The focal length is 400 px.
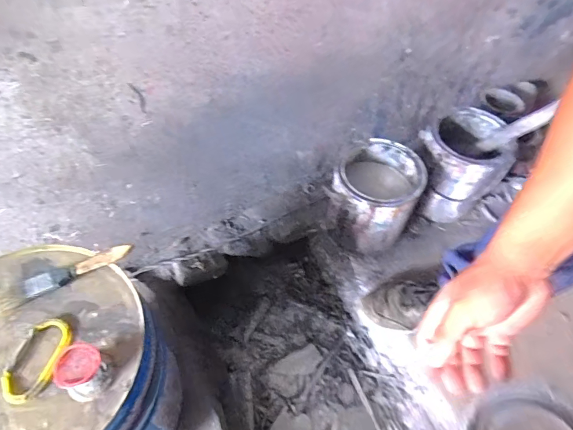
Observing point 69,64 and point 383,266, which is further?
point 383,266

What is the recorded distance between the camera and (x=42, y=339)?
1.420 ft

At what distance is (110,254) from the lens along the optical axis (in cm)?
47.8

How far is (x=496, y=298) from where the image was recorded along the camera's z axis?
0.353 metres

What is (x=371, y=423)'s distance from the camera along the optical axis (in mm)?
918

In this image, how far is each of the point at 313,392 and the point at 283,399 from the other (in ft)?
0.237

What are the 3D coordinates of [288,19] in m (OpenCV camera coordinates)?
(0.003, -0.293, 0.605)

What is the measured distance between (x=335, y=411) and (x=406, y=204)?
0.500m

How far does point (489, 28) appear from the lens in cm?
90.0

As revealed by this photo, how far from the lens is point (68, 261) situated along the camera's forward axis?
49.2 cm

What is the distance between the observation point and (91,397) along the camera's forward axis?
1.321 ft

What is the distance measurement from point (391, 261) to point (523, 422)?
21.34 inches

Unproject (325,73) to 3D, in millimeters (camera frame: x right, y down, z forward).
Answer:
(71, -262, 749)

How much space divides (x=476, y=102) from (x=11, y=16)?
1.025 meters

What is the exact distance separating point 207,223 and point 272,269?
29.1 centimetres

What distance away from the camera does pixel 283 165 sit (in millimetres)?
901

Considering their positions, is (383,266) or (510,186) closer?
(383,266)

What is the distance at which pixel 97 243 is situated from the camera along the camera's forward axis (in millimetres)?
772

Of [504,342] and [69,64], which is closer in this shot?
[504,342]

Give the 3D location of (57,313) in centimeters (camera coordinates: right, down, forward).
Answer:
(-26.9, 11.5, 45.4)

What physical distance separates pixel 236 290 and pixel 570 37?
3.703ft

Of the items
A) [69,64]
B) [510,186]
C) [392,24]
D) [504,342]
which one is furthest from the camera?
[510,186]

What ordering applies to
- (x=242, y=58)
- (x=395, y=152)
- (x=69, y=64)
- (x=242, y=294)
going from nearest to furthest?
(x=69, y=64), (x=242, y=58), (x=395, y=152), (x=242, y=294)
